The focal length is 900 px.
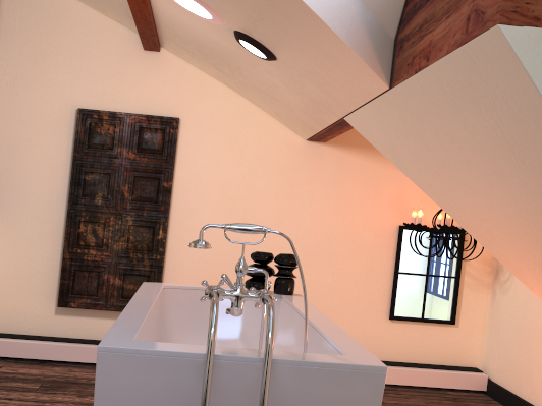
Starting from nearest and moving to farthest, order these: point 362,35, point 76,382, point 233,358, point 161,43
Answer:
point 233,358, point 362,35, point 76,382, point 161,43

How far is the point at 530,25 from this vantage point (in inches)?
85.9

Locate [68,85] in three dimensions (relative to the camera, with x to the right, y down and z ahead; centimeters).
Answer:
(-130, -75, 584)

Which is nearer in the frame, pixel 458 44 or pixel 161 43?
pixel 458 44

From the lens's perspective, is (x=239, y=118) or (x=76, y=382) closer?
(x=76, y=382)

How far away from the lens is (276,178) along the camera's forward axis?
5.94 metres

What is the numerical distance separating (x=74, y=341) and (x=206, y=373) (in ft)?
11.4

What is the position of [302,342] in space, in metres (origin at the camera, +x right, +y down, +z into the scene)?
(0.12, 0.56, 3.59)

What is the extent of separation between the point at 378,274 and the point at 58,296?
2088 mm

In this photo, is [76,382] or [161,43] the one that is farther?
[161,43]

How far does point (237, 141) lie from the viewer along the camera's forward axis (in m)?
5.92

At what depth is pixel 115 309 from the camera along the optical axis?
579cm

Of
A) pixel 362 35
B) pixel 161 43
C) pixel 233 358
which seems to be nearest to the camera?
pixel 233 358

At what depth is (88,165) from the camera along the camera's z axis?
5777mm

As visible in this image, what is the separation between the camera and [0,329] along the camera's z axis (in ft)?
19.0

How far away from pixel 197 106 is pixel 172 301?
184 centimetres

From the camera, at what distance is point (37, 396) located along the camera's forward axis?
184 inches

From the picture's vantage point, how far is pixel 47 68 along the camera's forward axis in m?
5.83

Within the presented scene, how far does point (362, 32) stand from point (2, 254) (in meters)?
3.39

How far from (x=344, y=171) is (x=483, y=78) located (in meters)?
3.52

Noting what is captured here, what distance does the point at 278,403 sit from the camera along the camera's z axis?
2504 mm

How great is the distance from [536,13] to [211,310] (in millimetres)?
1136

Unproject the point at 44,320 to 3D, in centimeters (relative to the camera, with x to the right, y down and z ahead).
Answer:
(-146, 76, 582)
